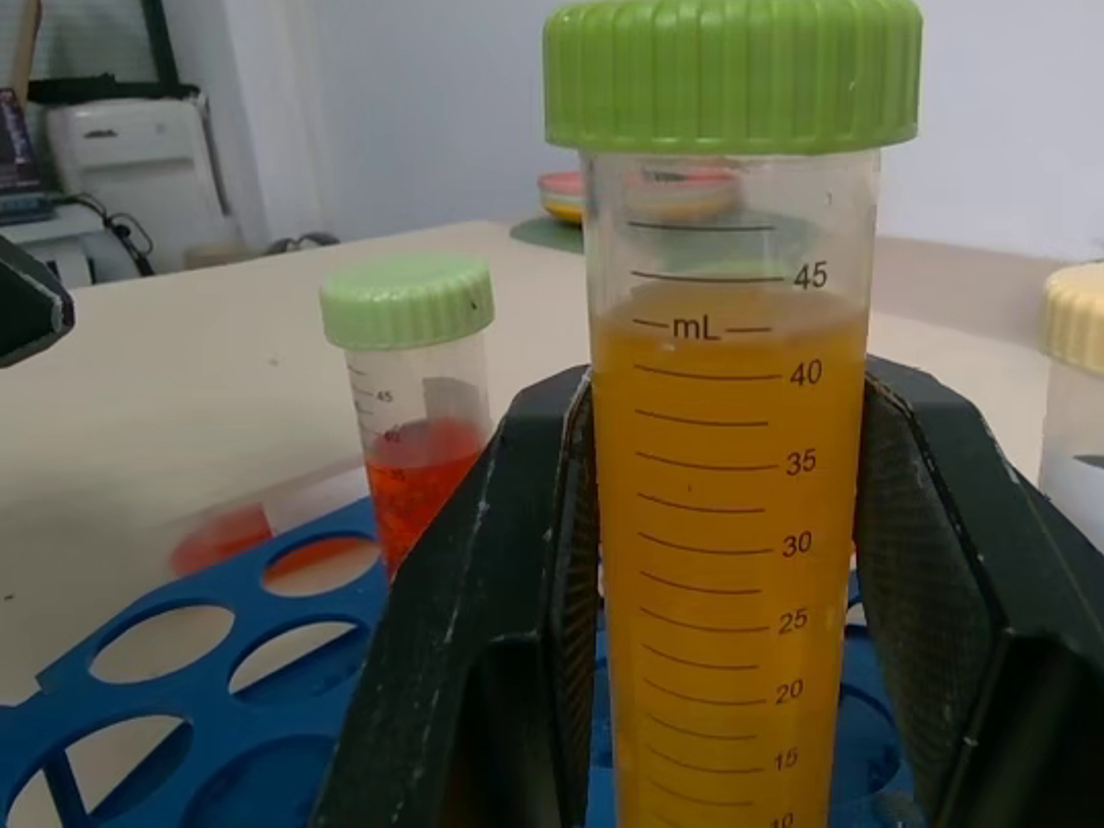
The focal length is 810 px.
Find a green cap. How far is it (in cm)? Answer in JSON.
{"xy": [685, 74], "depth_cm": 6.4}
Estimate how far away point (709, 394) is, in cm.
7.3
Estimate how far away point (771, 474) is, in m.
0.076
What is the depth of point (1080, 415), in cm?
15.3
